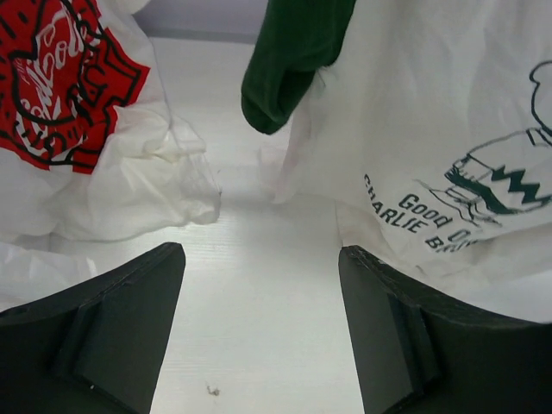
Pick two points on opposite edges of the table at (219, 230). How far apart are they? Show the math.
Actual size ≈ 38.8 cm
Edge pixels: (67, 253), (334, 214)
Apparent size = √((334 − 67)² + (253 − 214)²) = 270 px
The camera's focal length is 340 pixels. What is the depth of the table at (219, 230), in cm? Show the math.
Distance = focal length × actual size ÷ apparent size = 340 × 38.8 ÷ 270 = 48.9 cm
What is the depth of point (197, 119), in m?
0.55
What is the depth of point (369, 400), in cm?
10.7
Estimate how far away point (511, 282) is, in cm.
52.6
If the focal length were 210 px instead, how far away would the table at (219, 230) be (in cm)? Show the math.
Distance = focal length × actual size ÷ apparent size = 210 × 38.8 ÷ 270 = 30.2 cm
